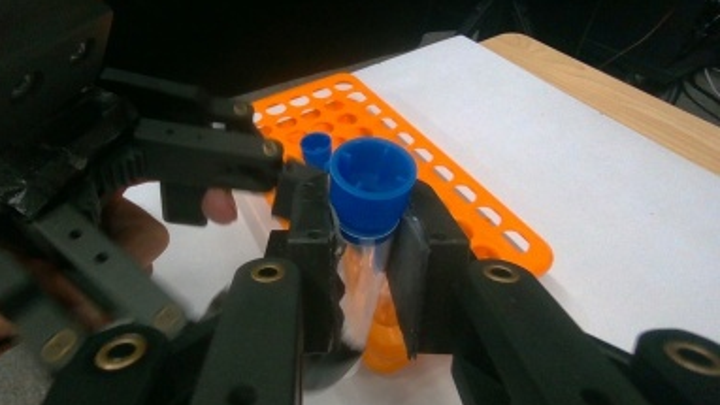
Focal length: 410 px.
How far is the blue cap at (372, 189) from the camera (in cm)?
6.7
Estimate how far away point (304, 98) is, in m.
0.391
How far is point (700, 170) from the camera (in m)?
0.331
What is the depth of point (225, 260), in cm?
30.3
